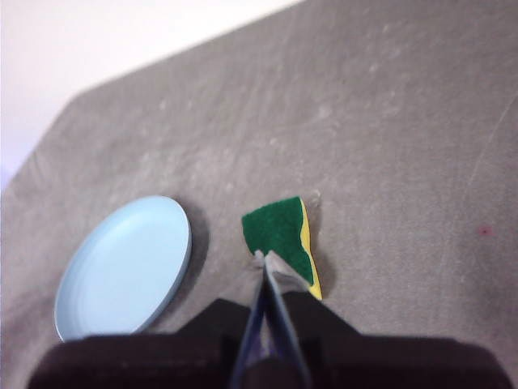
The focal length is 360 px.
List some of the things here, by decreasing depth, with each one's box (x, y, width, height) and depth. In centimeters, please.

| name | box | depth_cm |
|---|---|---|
| light blue plate | [54, 196, 137, 145] | 46.4 |
| green and yellow sponge | [242, 197, 80, 103] | 35.3 |

